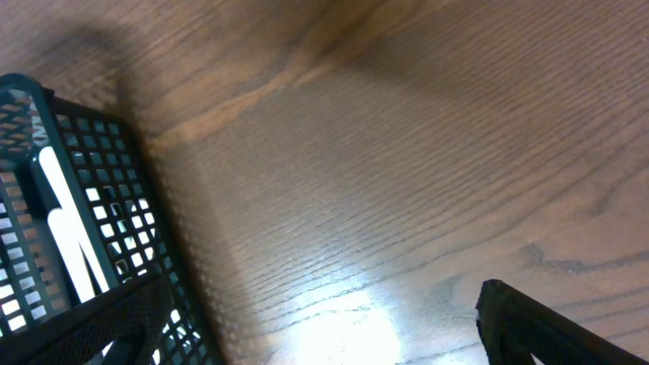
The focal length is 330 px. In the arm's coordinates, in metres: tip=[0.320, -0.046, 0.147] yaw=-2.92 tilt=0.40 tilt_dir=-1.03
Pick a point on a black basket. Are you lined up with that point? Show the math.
Black basket: pixel (46, 122)
Where the gripper would land: (349, 216)
Offset right in the picture ≈ -0.173 m
Offset up in the picture ≈ 0.063 m
Picture right, in the arm's axes = (cos(yaw), sin(yaw)) = (cos(-2.92), sin(-2.92)) = (-0.976, -0.220)
Picture up, in the arm's axes = (-sin(yaw), cos(yaw)) = (0.220, -0.976)
Move = offset right × picture right + offset up × picture up = -0.173 × (-0.976, -0.220) + 0.063 × (0.220, -0.976) = (0.183, -0.023) m
Goal = tip + move = (0.320, -0.046) + (0.183, -0.023) = (0.503, -0.069) m
Length of the move = √(0.183² + (-0.023)²) = 0.184 m
Lined up (within 0.02 m)? 0.184 ≥ 0.02, so no
